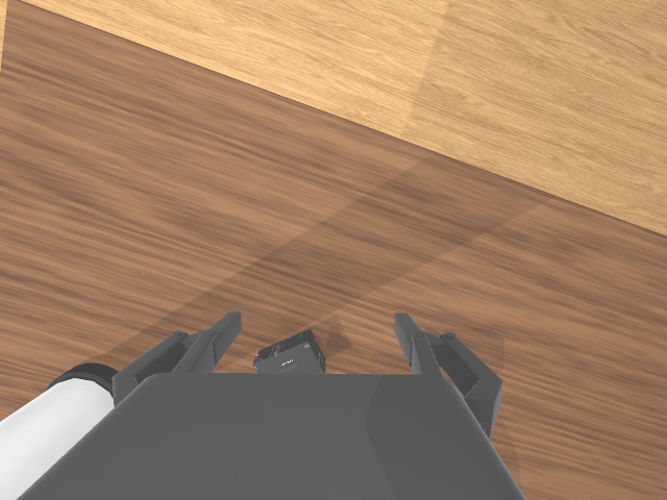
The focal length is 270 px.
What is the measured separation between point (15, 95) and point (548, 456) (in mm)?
718

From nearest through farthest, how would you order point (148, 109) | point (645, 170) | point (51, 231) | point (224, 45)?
point (148, 109), point (51, 231), point (224, 45), point (645, 170)

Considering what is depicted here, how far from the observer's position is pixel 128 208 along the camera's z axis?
0.921 ft

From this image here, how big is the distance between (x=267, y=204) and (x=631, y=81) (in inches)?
66.94

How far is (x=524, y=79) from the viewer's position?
1.124 metres

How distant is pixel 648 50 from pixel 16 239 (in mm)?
2002

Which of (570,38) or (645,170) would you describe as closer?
(570,38)

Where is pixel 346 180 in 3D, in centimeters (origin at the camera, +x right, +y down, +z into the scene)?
(1.3, -7.1, 27.7)

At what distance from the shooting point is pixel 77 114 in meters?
0.264

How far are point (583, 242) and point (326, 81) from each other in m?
1.121

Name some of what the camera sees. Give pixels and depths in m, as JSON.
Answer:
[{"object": "box", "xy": [292, 356], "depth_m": 0.282}]

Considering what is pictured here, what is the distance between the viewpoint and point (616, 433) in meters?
0.336

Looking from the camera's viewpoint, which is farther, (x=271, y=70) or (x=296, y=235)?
(x=271, y=70)

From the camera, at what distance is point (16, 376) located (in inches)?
12.43

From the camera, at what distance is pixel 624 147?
1177 millimetres

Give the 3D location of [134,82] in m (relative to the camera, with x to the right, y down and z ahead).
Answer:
(-0.191, -0.161, 0.259)

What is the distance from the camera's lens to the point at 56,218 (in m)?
0.282

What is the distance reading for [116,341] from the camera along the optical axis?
1.012ft
